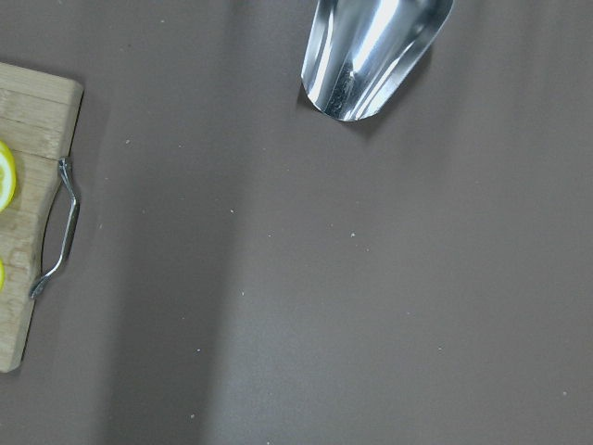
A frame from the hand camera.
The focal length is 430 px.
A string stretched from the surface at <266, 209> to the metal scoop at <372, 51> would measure 150 millimetres.
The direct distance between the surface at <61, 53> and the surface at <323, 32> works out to 217 millimetres.
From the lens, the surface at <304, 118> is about 357 millimetres away.
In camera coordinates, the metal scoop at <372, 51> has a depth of 334 millimetres.
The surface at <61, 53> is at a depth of 353 millimetres.
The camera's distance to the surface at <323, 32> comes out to 333 millimetres.
